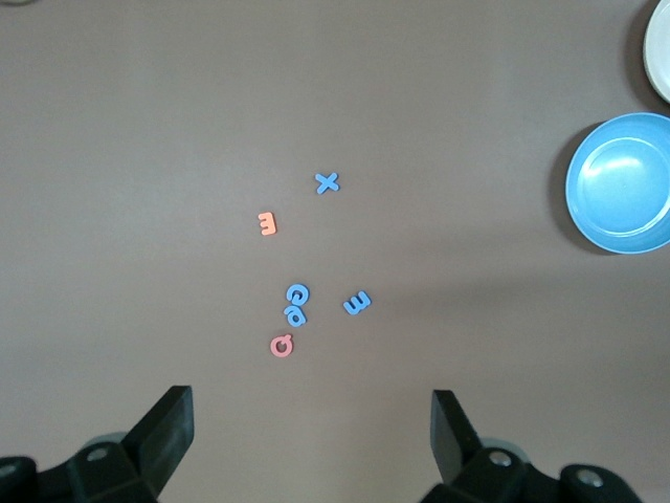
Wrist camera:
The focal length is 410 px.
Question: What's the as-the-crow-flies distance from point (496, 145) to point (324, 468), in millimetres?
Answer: Approx. 568 millimetres

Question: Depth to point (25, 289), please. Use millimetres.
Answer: Approx. 620 millimetres

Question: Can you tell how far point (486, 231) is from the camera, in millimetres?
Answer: Approx. 607 millimetres

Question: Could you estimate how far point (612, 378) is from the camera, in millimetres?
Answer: Approx. 629 millimetres

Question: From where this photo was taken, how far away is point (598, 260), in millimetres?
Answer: Approx. 610 millimetres

